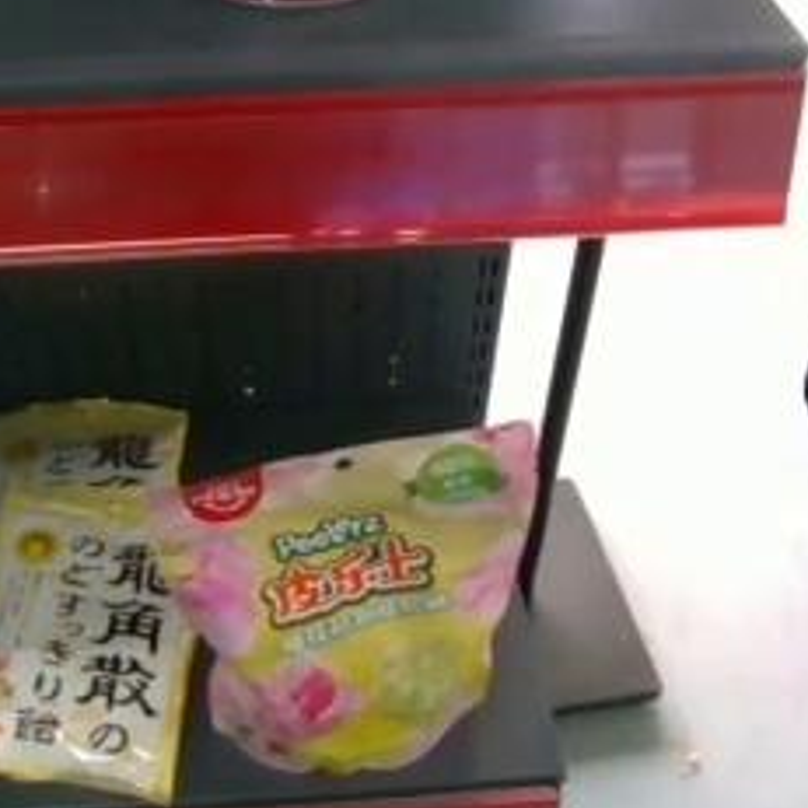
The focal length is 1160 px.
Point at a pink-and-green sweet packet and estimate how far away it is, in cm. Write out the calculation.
Location: (365, 613)
Edge pixels: (200, 636), (514, 584)
Size in the image = sqrt((514 - 200)^2 + (636 - 584)^2) = 318 px
Physical size: about 15.7 cm
Depth = focal length * physical size / size in the image = 1160 * 15.7 / 318 = 57.3 cm
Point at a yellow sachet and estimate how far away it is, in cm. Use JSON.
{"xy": [75, 613], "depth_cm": 66.4}
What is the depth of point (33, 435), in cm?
75.9
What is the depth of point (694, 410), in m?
1.59
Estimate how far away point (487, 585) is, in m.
0.56
